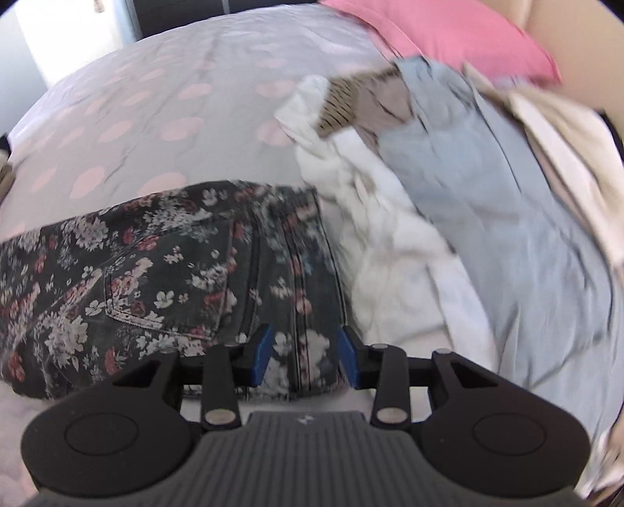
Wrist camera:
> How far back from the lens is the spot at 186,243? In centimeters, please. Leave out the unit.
25.1
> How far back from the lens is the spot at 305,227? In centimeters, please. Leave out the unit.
25.0
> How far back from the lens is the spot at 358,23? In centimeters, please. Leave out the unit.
74.6
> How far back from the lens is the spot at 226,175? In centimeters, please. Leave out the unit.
34.5
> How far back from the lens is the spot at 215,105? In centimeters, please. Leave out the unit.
44.5
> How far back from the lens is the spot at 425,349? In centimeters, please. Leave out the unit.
18.7
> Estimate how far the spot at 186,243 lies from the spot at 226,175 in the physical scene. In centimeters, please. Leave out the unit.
13.1
